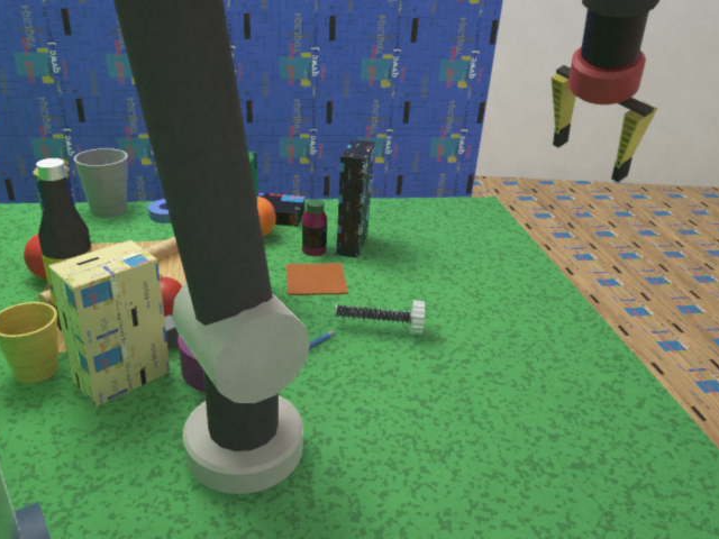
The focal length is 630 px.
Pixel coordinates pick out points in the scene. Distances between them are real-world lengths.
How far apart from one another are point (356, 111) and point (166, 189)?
93.3 cm

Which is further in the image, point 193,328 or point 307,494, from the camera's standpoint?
point 307,494

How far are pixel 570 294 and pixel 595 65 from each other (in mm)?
425

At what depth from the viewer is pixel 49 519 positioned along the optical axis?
0.58m

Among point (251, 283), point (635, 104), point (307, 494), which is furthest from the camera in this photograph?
point (635, 104)

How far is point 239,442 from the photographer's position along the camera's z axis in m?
0.62

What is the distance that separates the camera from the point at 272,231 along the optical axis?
1131mm

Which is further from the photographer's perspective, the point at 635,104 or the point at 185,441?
the point at 635,104

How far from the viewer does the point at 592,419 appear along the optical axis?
2.463 ft

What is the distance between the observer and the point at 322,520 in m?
0.60

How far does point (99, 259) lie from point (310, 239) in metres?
0.42

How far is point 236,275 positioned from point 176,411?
0.27m

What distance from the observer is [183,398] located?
2.414 feet

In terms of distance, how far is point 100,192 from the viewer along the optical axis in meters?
1.11

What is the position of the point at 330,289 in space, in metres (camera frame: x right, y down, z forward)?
(-0.045, 0.030, 0.965)

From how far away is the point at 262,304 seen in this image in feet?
1.81

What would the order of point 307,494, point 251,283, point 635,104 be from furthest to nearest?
point 635,104, point 307,494, point 251,283

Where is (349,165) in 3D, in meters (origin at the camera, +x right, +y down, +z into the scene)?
(-0.016, -0.163, 0.985)

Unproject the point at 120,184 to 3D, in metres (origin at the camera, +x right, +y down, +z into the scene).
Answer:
(-0.434, -0.154, 1.124)

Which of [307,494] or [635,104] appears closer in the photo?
[307,494]

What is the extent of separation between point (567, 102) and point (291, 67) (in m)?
0.69

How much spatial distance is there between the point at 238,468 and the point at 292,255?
0.50 m

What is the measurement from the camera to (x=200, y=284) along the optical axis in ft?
1.72
